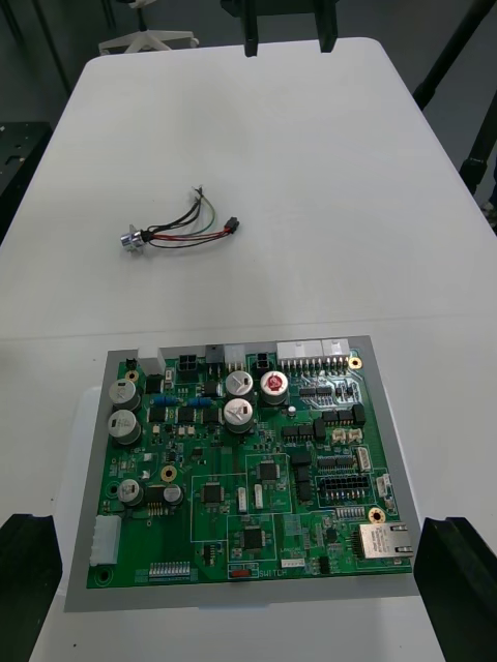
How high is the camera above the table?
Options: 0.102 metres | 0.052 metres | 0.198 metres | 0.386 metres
0.386 metres
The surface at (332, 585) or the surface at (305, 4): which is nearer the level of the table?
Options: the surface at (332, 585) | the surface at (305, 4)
the surface at (332, 585)
